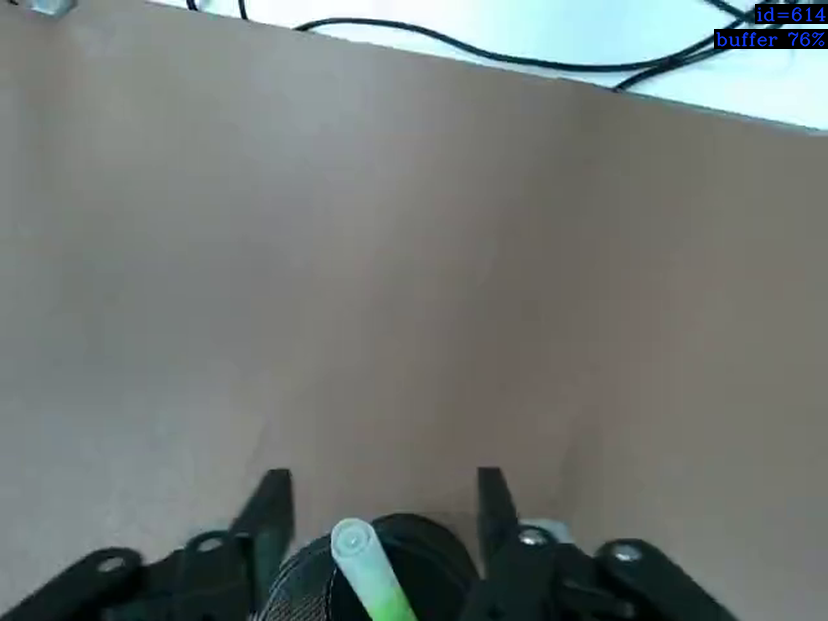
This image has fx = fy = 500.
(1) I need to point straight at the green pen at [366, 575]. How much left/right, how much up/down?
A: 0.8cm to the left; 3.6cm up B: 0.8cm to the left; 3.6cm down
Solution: B
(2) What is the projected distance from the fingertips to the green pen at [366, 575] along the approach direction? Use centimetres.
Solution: 0.9cm.
